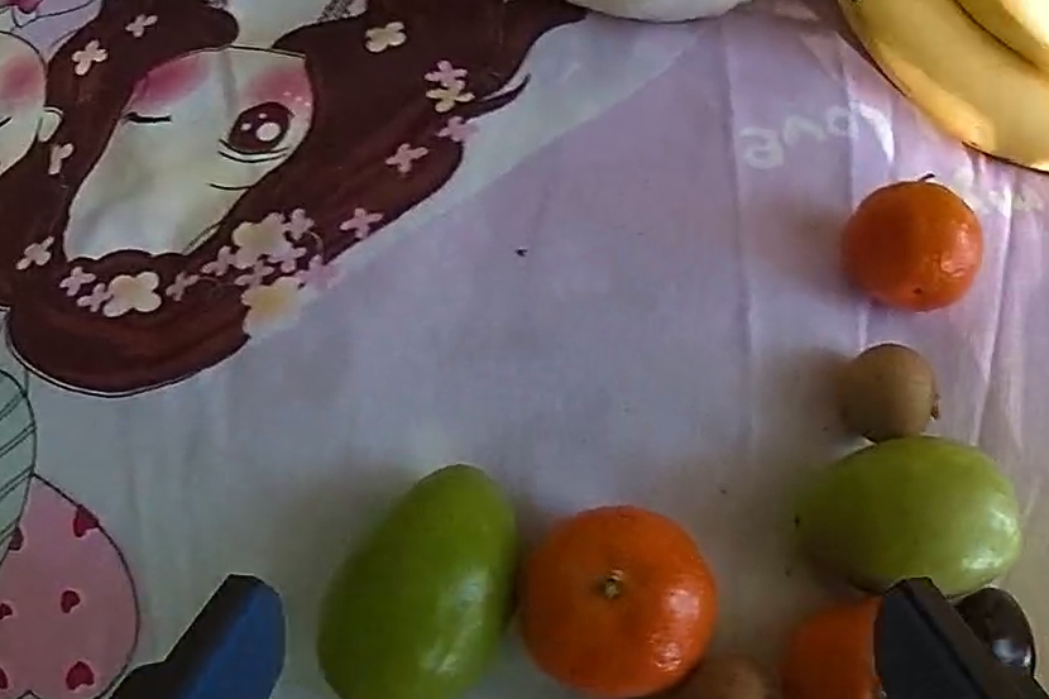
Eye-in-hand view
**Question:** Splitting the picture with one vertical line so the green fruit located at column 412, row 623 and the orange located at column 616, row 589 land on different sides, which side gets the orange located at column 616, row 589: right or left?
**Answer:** Right

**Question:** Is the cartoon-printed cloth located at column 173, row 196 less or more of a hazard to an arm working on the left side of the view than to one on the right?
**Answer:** More

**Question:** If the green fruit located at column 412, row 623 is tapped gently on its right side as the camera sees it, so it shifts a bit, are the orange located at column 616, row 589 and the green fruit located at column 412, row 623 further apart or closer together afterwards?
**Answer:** Further apart

